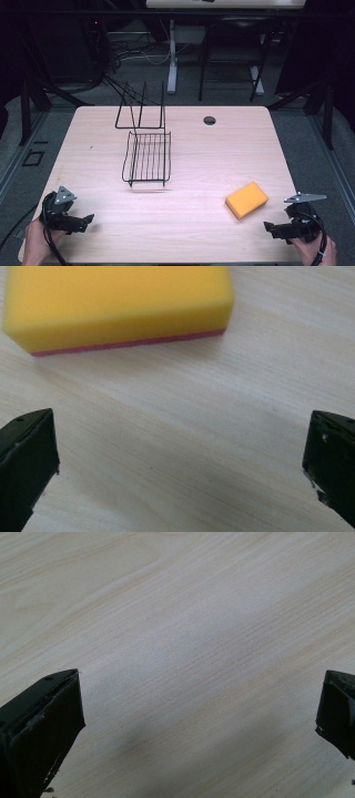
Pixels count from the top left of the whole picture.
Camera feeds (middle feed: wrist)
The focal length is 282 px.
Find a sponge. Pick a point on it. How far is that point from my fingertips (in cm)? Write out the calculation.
Where the fingertips would meet: at (177, 420), depth: about 11.2 cm
Sponge: at (118, 293), depth: about 12.8 cm
Ahead = object depth - fingertip depth = 12.8 - 11.2 = 1.6 cm
Right of the fingertips: about -2.6 cm
Down from the fingertips: about -5.7 cm
Distance = sqrt(ahead^2 + right^2 + down^2) = sqrt(1.6^2 + (-2.6)^2 + (-5.7)^2) = 6.5 cm
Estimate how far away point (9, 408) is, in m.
0.155
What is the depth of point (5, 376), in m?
0.160
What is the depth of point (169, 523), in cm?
13.3
